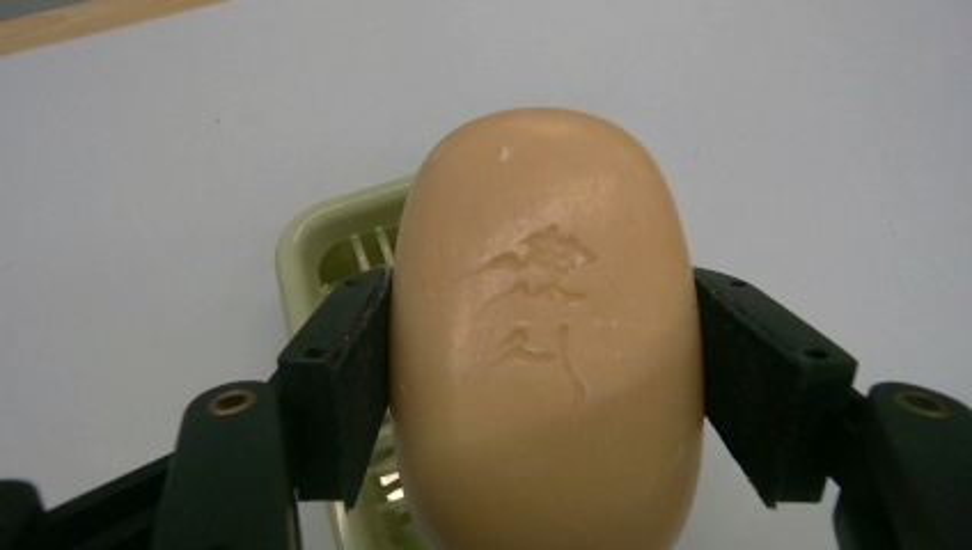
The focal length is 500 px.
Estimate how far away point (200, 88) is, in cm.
23.9
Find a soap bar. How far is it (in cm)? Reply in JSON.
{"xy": [544, 358], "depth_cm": 7.6}
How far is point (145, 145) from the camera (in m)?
0.222
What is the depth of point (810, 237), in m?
0.195
